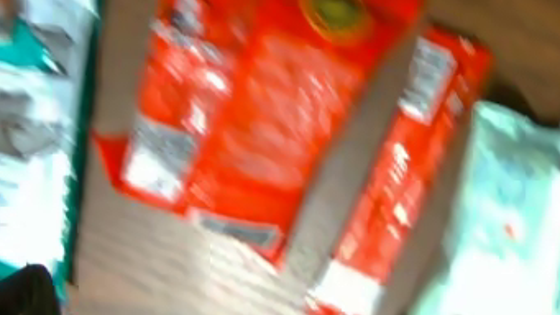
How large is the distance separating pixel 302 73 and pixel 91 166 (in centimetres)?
13.9

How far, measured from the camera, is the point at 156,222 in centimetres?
29.4

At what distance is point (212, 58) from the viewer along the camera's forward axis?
0.215 metres

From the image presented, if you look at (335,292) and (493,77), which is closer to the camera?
(493,77)

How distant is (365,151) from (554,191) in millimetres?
86

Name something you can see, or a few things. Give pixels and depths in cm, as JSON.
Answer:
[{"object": "red packet", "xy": [268, 92], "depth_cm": 22.2}]

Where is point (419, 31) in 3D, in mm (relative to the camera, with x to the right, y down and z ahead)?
(65, -58, 239)

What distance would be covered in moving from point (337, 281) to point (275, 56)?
121mm

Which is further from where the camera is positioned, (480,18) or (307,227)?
(307,227)

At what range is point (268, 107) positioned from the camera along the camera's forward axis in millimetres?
225

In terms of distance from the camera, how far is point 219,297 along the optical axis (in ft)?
0.977

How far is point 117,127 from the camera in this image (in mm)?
284

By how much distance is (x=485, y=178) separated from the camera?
0.227 m

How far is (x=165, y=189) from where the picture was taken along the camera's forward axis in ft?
0.767

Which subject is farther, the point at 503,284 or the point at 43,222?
the point at 43,222

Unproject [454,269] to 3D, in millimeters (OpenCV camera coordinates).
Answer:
(78, 50, 241)

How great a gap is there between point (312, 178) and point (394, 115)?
5.3 cm

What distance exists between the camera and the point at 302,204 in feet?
0.899
